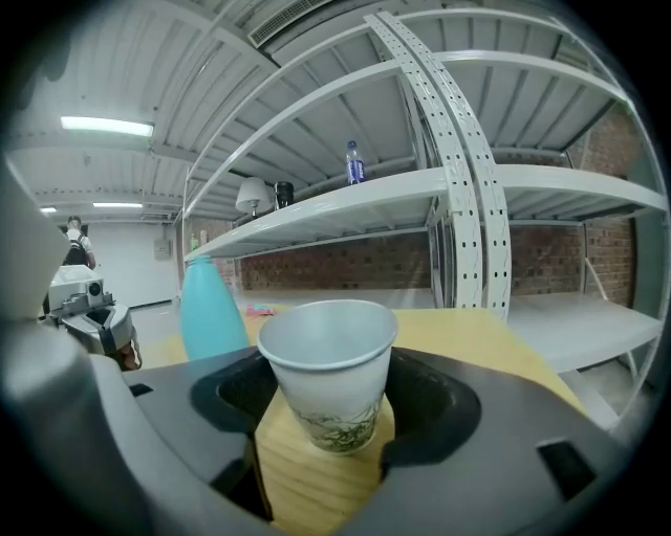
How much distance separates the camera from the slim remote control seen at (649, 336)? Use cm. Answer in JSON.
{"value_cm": null}
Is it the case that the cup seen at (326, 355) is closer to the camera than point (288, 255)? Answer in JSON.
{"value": true}
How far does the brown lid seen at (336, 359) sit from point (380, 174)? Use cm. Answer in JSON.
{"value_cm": null}
